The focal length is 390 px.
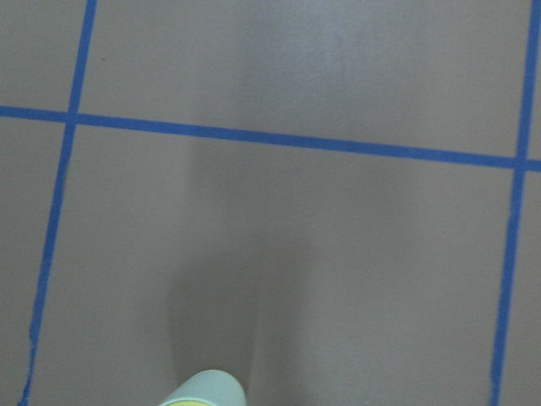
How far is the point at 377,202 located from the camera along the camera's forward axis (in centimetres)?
33.4

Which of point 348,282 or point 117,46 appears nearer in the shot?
point 348,282

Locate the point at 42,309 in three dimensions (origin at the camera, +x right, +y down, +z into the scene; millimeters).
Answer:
(-203, 96, 346)

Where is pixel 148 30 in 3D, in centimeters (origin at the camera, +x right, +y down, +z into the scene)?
(-11.1, -15.6, 35.5)

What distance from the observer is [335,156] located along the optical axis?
338 millimetres

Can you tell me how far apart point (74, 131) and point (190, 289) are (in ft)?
0.583

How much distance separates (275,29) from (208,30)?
61mm

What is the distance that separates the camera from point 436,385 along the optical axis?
324 millimetres

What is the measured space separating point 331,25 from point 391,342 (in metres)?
0.278

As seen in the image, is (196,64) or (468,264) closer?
(468,264)

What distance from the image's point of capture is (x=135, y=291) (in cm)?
34.2

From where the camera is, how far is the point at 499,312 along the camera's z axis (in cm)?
32.4

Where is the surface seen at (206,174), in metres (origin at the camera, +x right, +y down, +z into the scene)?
(-0.057, -0.024, 0.344)

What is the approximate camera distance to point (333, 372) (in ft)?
1.078

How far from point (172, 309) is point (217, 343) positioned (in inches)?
1.95

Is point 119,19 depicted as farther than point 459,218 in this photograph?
Yes

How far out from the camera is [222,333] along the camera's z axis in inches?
13.21

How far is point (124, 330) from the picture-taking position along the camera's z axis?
341 millimetres

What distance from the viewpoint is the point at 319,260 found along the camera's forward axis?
334 millimetres

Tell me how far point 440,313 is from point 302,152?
0.587 ft

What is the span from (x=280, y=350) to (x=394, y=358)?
9.6 centimetres
